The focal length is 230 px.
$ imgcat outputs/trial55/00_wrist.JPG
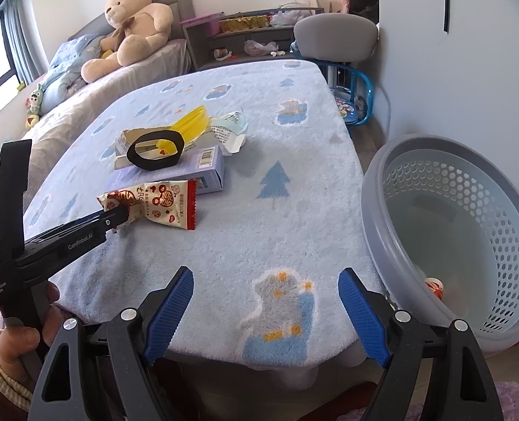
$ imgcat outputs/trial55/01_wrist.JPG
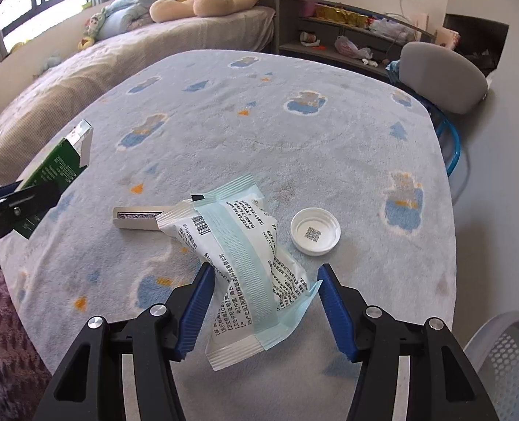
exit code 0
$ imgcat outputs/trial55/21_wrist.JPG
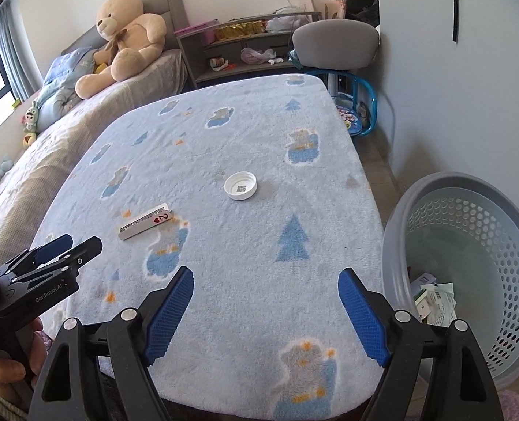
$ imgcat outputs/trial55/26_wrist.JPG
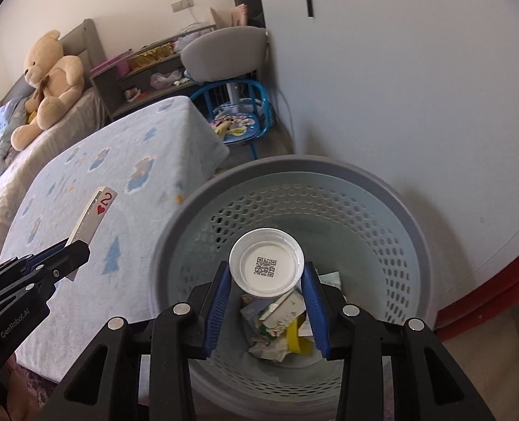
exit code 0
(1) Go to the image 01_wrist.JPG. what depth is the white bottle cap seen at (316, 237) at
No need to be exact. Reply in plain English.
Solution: The range from the camera to the white bottle cap seen at (316, 237) is 18 cm.
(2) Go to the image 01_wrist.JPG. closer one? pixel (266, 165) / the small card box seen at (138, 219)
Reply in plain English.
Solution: Looking at pixel (266, 165) and the small card box seen at (138, 219), what sits nearer the lens is the small card box seen at (138, 219).
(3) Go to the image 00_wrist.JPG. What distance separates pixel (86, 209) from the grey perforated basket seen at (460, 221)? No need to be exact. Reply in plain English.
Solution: The direct distance between pixel (86, 209) and the grey perforated basket seen at (460, 221) works out to 58 cm.
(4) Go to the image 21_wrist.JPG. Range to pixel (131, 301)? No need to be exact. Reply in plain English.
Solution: As far as I can tell, pixel (131, 301) is 21 cm from the camera.
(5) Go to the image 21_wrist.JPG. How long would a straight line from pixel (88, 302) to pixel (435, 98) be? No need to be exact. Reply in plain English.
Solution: In the real scene, pixel (88, 302) and pixel (435, 98) are separated by 84 cm, point to point.
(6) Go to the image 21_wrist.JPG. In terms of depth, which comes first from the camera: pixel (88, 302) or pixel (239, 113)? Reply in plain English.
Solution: Out of pixel (88, 302) and pixel (239, 113), closest to the camera is pixel (88, 302).
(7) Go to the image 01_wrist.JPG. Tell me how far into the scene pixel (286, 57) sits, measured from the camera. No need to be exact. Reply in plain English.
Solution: Measured from the camera, pixel (286, 57) is 45 cm away.
